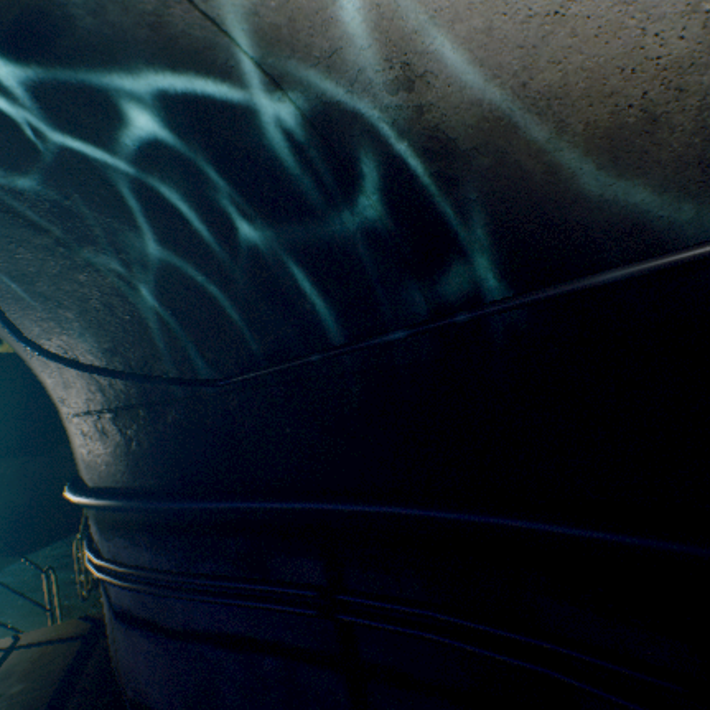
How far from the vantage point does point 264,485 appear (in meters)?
3.02

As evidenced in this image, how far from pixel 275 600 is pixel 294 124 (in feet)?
8.02

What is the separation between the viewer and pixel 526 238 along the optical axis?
1.61m

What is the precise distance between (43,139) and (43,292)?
47.3 inches

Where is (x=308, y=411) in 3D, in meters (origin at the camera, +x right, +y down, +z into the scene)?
(-0.22, 0.27, 2.68)

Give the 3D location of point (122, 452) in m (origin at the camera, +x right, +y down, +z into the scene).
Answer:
(-1.53, 0.63, 3.66)

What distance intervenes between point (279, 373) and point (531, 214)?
1.57m

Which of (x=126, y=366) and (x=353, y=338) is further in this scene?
(x=126, y=366)

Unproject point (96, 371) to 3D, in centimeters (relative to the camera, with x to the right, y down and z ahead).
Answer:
(-132, 7, 281)

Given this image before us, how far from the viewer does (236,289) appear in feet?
8.49

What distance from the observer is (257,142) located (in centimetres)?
197

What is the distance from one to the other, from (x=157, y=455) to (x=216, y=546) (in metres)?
0.68

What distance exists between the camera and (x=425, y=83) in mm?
1468

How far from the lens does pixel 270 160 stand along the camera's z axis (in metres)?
2.01

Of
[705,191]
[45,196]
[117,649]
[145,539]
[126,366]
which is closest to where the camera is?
[705,191]

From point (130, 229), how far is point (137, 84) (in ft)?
2.80

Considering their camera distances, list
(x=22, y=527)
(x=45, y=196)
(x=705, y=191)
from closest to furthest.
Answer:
(x=705, y=191) < (x=45, y=196) < (x=22, y=527)

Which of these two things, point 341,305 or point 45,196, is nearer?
point 341,305

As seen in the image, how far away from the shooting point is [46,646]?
5631 millimetres

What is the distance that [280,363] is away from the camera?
8.32 feet

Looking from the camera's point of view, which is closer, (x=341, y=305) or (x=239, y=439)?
(x=341, y=305)

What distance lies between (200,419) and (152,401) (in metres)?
0.38

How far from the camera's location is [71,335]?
3.41 m
